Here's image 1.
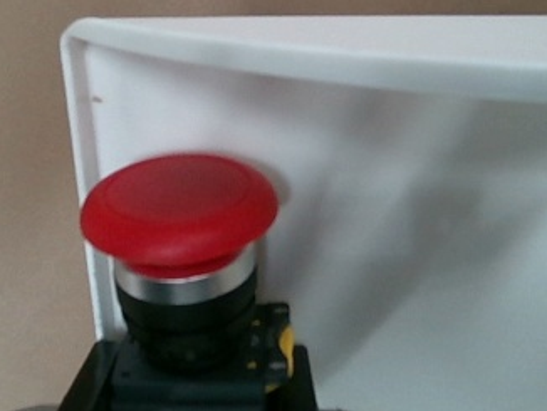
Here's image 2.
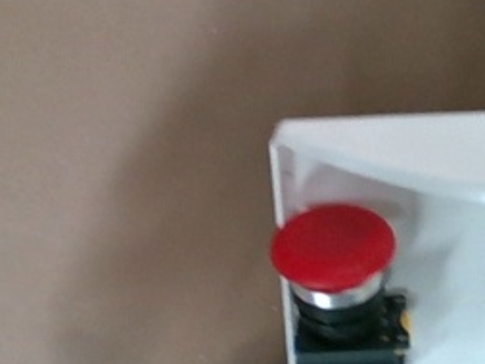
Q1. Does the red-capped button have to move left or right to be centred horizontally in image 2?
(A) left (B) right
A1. A

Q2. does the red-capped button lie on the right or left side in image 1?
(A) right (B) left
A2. B

